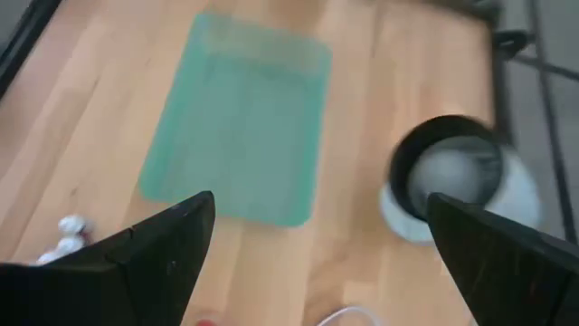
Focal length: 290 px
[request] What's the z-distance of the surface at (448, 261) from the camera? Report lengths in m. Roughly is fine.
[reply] Around 0.09m.
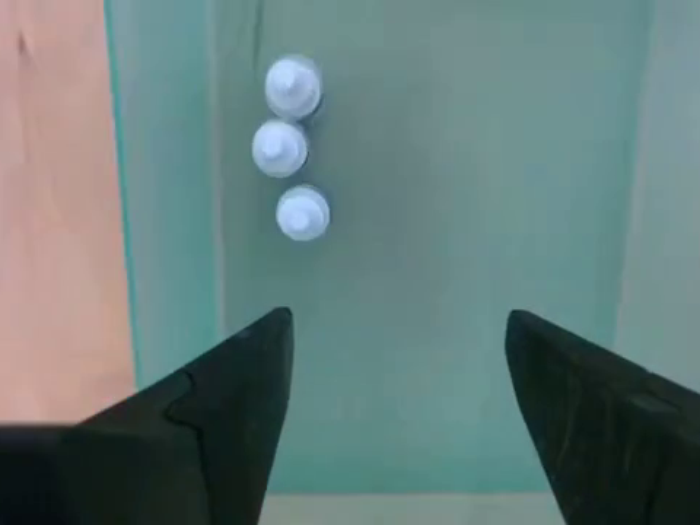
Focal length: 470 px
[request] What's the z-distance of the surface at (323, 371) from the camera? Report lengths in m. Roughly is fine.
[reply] Around 0.20m.
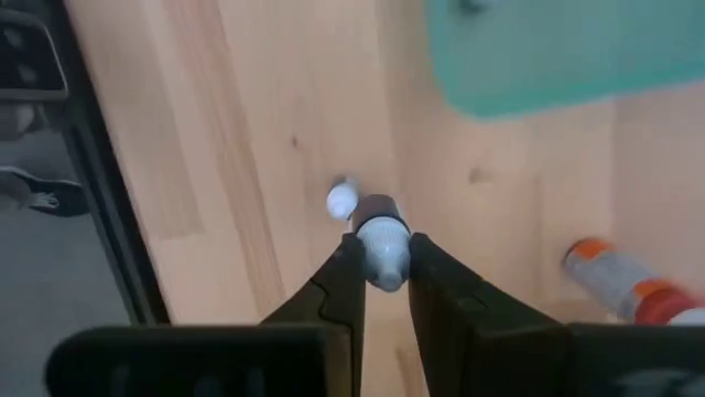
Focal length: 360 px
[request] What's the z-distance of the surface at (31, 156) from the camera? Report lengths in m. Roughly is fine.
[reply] Around 1.02m.
